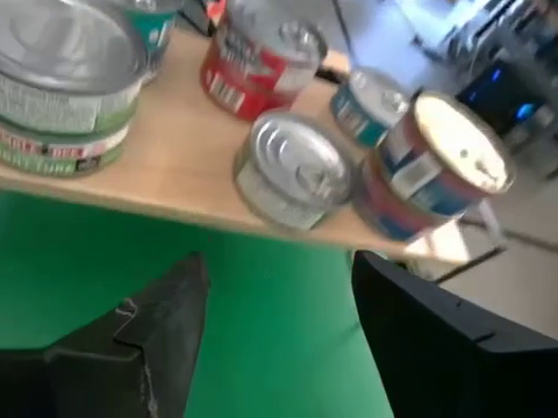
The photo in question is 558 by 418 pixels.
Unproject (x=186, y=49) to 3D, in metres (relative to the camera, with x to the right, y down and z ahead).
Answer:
(-0.081, -0.140, 0.324)

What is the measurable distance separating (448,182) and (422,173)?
1.7cm

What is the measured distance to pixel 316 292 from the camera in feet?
1.446

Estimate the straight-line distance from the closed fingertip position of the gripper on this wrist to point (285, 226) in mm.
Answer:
150

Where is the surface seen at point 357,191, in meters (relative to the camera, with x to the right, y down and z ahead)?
(0.061, -0.014, 0.300)

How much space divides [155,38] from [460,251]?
306 mm

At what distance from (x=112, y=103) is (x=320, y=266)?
1.105 feet

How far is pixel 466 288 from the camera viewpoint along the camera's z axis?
1830 mm

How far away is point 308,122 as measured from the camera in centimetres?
29.1

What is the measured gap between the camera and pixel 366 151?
0.367 metres

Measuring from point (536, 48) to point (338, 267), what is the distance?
11.553ft

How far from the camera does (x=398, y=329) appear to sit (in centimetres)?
8.3

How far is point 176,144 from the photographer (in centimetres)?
26.0

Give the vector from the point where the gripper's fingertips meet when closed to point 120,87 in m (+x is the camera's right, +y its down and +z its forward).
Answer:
(-0.080, -0.077, 0.068)

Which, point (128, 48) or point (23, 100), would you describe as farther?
point (128, 48)

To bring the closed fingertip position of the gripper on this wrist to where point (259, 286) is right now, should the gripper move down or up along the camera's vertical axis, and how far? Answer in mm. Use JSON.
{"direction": "down", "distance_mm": 65}

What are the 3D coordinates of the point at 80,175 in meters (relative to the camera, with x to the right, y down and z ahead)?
(-0.113, -0.019, 0.208)

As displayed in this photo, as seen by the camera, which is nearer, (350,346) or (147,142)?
(147,142)

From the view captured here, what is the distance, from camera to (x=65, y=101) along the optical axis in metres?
0.162

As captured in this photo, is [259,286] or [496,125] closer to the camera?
[259,286]

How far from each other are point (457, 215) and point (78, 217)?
32.6cm

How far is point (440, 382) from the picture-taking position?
0.227ft

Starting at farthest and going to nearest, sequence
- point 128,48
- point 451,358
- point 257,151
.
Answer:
point 257,151
point 128,48
point 451,358

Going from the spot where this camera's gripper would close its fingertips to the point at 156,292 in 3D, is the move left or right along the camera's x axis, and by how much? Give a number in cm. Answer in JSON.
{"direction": "left", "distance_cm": 2.8}

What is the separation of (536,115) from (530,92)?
0.170 meters

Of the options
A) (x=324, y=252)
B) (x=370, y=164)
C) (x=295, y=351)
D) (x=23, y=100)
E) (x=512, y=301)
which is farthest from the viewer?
(x=512, y=301)

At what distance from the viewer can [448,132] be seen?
0.267 metres
